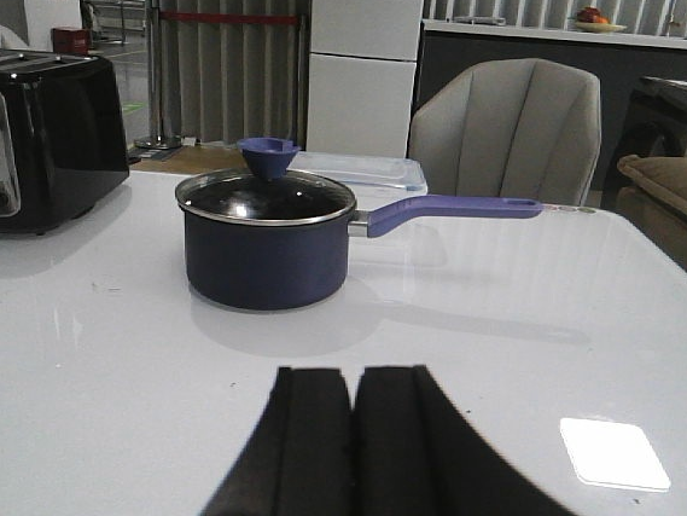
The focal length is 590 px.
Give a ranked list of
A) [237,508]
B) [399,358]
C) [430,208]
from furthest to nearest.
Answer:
[430,208] > [399,358] > [237,508]

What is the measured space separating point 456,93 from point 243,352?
1.26m

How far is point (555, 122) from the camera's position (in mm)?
1482

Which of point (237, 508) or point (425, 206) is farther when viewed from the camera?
point (425, 206)

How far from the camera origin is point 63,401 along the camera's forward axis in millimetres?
415

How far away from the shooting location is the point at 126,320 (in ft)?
1.70

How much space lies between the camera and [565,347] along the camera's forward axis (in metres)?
0.53

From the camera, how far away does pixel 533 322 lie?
568 mm

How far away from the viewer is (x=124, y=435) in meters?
0.39

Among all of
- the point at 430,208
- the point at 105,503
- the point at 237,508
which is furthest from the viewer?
the point at 430,208

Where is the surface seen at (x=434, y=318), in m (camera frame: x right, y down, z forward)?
(0.085, 0.057, 0.559)

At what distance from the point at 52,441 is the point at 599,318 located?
48.2 cm

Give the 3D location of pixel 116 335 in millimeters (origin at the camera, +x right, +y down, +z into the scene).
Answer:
(-189, 64, 497)

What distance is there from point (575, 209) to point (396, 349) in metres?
0.52

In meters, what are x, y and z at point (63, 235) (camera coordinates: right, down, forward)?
(-0.317, -0.026, 0.677)

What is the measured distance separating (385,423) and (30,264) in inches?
23.66

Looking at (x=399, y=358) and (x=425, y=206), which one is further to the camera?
(x=425, y=206)

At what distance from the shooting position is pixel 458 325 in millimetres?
550

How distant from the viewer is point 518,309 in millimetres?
589

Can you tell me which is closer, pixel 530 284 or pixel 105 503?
pixel 105 503

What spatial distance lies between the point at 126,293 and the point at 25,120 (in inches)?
8.48

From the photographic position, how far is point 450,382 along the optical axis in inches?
18.40

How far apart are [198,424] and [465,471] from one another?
1.139 ft
